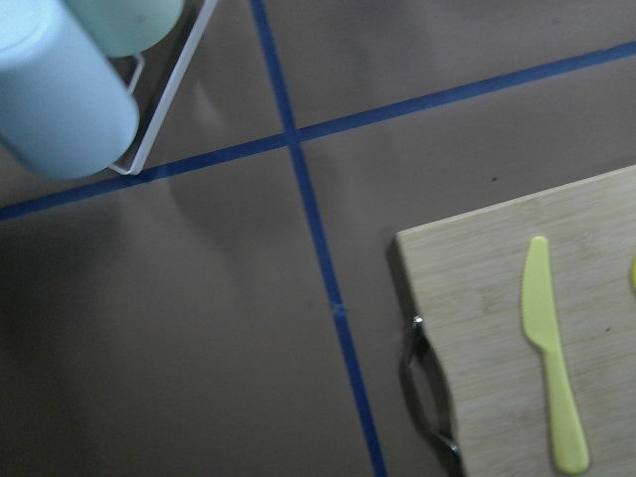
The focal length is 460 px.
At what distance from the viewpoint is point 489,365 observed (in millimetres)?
333

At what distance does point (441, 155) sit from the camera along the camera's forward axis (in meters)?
0.342

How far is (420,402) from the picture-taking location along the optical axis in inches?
13.87

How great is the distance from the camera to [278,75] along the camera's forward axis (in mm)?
346

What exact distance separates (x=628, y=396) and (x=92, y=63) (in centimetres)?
40.4

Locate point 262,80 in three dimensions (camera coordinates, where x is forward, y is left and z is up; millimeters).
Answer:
(347, 41, 120)

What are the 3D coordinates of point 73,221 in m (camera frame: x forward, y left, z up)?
(0.359, 0.191, 0.015)

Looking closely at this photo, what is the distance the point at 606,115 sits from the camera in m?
0.335

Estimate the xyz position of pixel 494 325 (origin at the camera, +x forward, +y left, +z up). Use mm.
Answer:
(331, -127, -61)

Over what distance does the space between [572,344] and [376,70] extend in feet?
0.802

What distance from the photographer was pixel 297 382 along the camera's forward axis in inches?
14.04

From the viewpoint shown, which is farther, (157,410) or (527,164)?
(157,410)

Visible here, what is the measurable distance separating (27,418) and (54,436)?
0.026 meters

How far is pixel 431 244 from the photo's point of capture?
332mm

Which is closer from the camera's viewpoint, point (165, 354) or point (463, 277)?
point (463, 277)

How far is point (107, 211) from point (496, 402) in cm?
32.5

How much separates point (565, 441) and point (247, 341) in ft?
0.798

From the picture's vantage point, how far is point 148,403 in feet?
1.187

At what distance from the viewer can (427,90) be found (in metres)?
0.341

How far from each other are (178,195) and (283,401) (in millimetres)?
179
